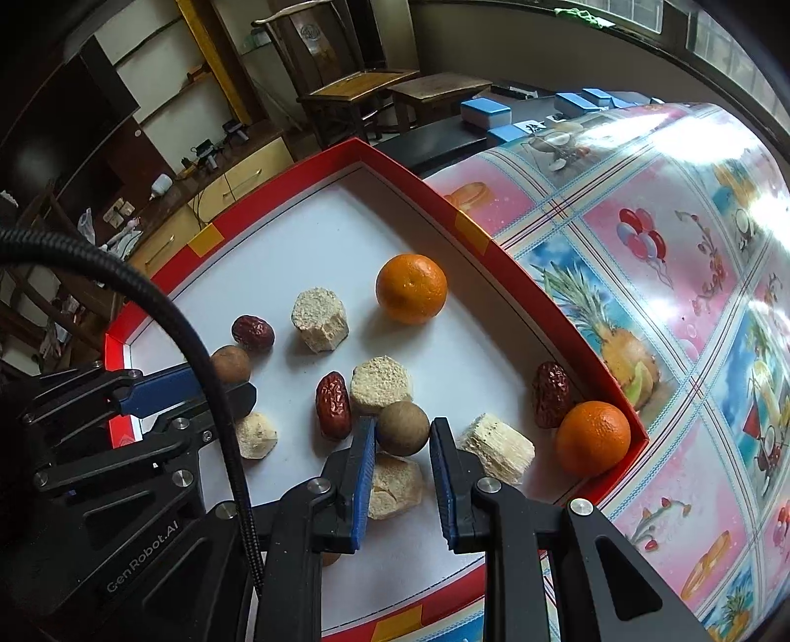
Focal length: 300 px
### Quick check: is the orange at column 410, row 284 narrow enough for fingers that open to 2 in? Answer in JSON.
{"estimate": true}

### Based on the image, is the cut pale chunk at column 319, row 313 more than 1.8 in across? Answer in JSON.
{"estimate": false}

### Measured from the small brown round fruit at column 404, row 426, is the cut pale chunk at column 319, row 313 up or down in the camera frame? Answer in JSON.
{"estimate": "up"}

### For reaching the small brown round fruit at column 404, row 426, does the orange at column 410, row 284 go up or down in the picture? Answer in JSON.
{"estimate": "down"}

